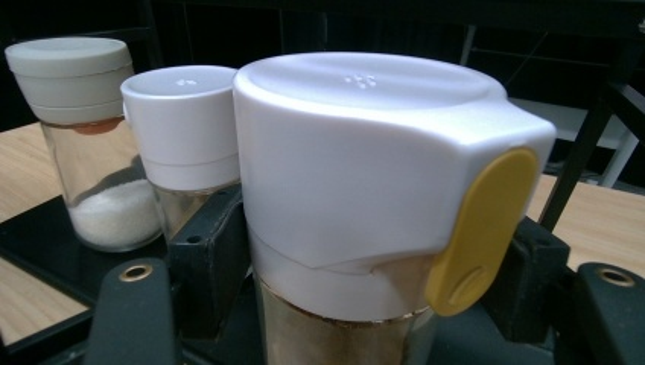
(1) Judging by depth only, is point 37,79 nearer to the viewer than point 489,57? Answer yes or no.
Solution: Yes
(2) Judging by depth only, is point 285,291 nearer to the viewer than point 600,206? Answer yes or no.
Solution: Yes
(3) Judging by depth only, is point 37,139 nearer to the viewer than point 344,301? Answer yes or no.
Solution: No
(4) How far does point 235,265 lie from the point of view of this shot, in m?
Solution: 0.078 meters
